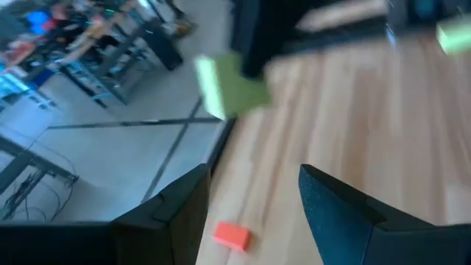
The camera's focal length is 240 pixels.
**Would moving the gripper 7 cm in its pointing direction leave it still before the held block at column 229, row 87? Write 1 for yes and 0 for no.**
0

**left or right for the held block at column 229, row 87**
Left

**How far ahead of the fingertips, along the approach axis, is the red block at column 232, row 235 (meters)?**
0.202 m

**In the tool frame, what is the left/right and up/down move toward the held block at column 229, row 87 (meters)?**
Left 0.014 m, up 0.036 m

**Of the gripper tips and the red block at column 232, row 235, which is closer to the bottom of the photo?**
The red block at column 232, row 235

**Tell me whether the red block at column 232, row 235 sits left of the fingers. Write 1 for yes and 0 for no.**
1

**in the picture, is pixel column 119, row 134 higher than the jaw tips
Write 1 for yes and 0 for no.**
1

